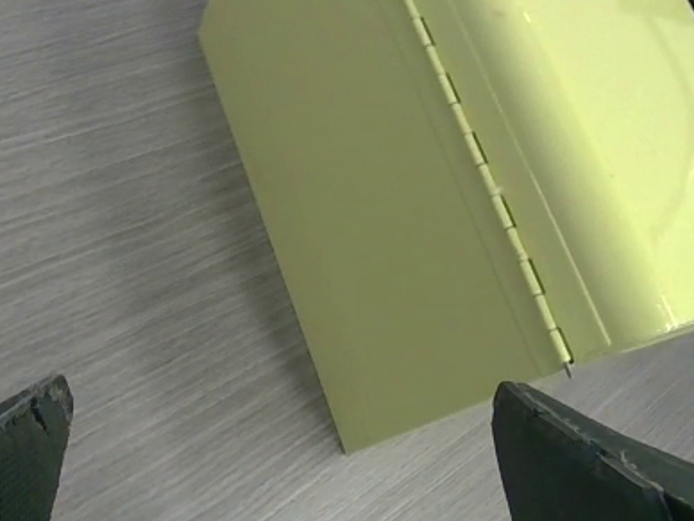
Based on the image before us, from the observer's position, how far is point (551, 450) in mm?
117

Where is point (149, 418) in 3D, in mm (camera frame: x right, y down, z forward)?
(-96, 76, 332)

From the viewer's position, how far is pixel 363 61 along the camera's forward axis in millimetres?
294

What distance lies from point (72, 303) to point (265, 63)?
0.156 metres

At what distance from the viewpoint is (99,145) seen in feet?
1.251

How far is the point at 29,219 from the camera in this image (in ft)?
1.141

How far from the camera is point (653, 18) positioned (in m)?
0.282

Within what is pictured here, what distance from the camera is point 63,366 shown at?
12.78 inches

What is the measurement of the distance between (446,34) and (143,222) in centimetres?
19.6

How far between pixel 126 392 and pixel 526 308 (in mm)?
197

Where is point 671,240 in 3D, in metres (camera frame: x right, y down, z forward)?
(0.102, -0.006, 0.227)

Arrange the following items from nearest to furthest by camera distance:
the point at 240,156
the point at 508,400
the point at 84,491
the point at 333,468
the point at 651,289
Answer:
the point at 508,400, the point at 651,289, the point at 84,491, the point at 333,468, the point at 240,156

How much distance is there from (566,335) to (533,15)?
0.109 meters

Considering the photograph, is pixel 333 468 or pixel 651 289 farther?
pixel 333 468

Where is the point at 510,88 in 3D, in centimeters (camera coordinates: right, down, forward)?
(5.3, -5.6, 23.8)

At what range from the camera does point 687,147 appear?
0.829 feet

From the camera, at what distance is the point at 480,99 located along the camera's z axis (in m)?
0.246

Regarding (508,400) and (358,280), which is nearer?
(508,400)

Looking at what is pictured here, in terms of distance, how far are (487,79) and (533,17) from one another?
0.088ft

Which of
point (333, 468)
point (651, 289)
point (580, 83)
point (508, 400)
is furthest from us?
point (333, 468)

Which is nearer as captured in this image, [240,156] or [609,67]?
[609,67]

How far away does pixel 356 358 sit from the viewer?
0.340 m

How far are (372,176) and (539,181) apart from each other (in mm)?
87
